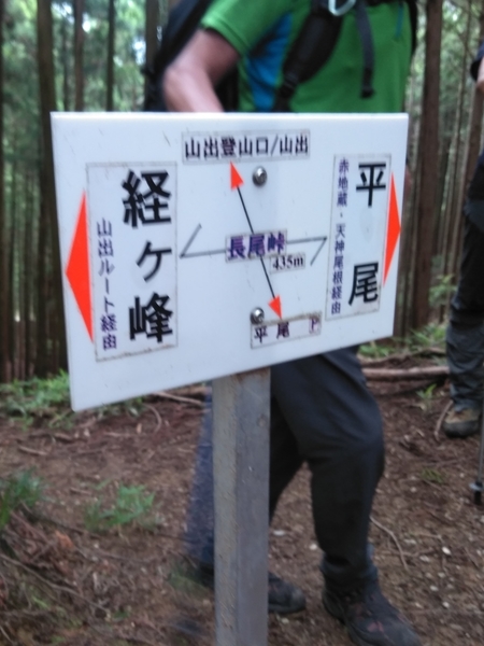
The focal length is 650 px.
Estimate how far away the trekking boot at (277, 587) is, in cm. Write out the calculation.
Edge pixels: (198, 563), (305, 606)
Physical size ≈ 28.8 cm
Apparent size = √((305 − 198)² + (606 − 563)²) = 115 px
Depth = focal length × physical size / apparent size = 650 × 28.8 / 115 = 162.8 cm
